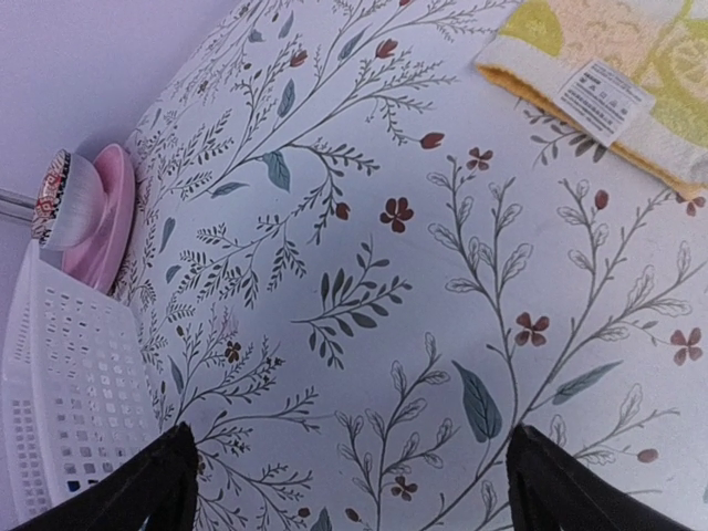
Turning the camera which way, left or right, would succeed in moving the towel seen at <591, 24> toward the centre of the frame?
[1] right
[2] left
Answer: 1
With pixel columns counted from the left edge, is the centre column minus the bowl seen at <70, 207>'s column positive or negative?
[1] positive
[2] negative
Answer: 1
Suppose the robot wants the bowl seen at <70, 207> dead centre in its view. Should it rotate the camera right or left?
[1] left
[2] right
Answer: 1
